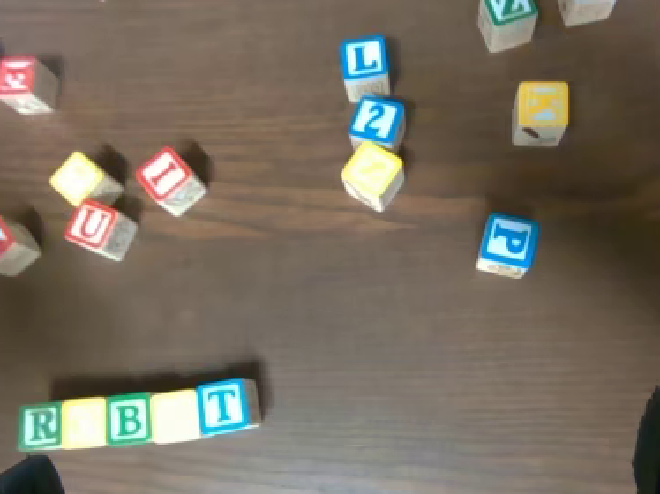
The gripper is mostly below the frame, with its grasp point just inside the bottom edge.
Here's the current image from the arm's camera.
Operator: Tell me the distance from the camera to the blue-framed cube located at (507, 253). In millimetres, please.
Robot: Roughly 341 mm
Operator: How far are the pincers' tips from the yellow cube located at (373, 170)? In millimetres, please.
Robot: Roughly 291 mm
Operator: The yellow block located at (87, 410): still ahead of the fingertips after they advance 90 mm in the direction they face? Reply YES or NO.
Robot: YES
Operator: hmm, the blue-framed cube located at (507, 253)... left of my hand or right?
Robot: Right
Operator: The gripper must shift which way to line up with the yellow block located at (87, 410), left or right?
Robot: Left
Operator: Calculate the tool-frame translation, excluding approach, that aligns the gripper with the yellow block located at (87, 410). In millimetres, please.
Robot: Left 160 mm and down 151 mm
